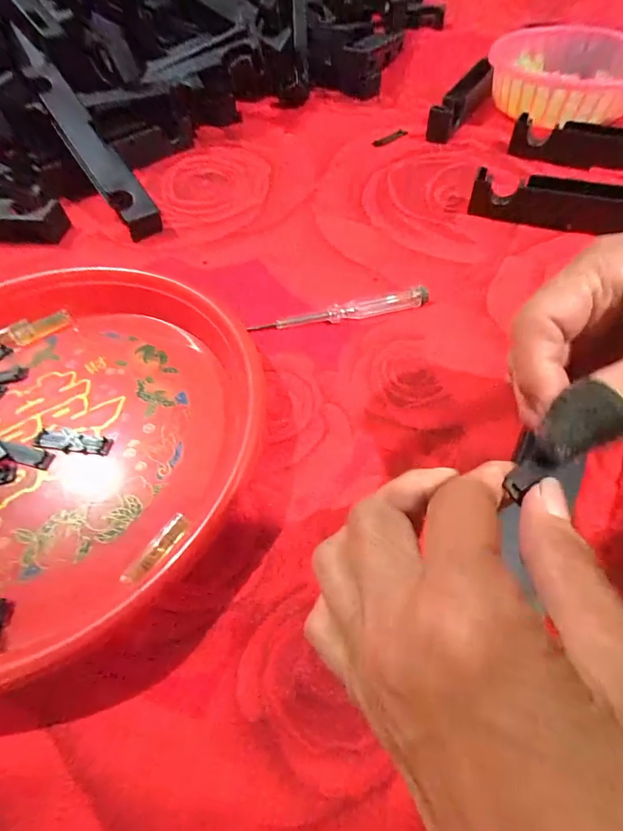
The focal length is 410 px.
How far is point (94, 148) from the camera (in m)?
0.354
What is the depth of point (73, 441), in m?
0.240
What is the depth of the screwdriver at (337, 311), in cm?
29.4
